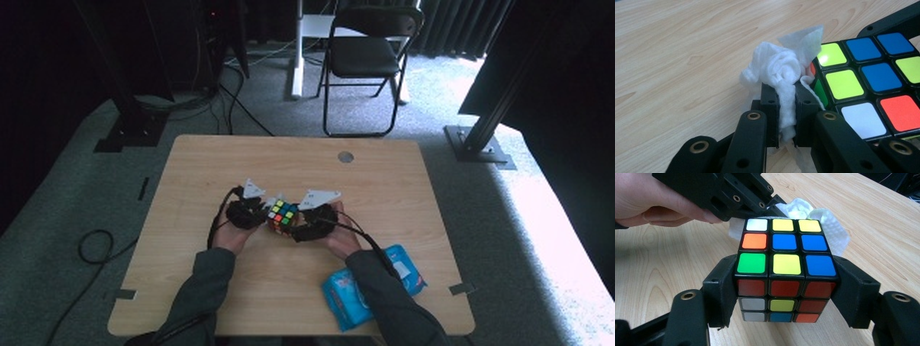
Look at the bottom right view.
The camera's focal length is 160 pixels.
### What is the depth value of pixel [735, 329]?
15.7 centimeters.

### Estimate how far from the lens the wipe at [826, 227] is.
12.9 centimeters.

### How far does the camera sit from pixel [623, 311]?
16.7 centimeters.

